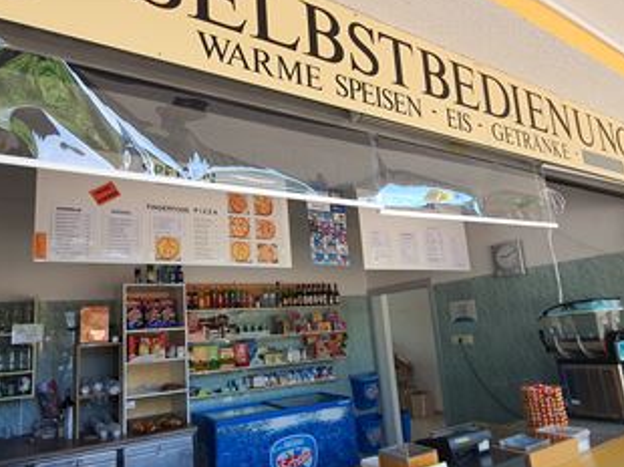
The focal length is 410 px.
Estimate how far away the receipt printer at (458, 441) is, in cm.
167.5
